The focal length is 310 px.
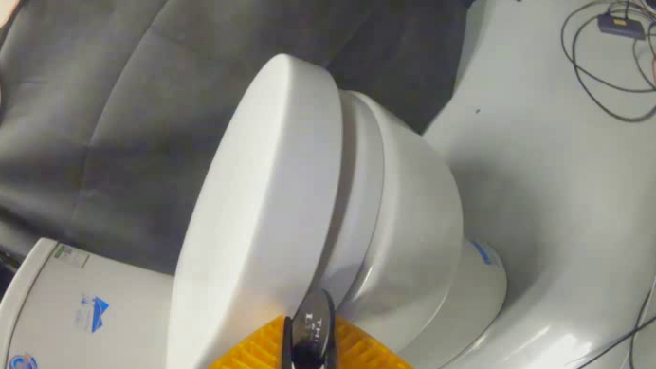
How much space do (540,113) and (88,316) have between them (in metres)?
0.754

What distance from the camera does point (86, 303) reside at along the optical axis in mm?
316

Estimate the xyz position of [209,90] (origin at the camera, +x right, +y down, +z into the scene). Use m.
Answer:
(-0.229, -0.216, 0.558)

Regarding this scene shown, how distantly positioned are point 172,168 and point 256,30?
37.6 cm

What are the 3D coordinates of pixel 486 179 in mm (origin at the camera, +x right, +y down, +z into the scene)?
(251, -12, 447)

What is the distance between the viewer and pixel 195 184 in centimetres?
65.3

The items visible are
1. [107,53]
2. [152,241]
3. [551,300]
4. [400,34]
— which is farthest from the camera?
[152,241]

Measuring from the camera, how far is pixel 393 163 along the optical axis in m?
0.156

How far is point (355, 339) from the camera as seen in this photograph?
0.358 feet

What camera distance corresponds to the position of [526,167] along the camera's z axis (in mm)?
389

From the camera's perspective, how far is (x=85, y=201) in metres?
0.591

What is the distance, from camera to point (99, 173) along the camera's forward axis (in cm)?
57.1

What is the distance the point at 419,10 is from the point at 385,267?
2.199ft

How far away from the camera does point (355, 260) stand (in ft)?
0.448

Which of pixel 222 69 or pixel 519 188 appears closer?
pixel 519 188

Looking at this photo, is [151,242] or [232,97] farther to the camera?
[151,242]

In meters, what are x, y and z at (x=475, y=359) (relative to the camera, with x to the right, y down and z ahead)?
(0.183, 0.236, 0.285)

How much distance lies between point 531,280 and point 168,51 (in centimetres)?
71.6

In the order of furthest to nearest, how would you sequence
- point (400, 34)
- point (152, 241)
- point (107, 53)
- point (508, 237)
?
point (152, 241) > point (400, 34) > point (107, 53) > point (508, 237)

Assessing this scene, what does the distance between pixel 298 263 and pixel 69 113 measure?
2.243 feet

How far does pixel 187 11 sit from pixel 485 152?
1.987 ft

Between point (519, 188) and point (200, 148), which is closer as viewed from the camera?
point (519, 188)

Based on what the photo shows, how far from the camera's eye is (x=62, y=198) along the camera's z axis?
1.855 ft
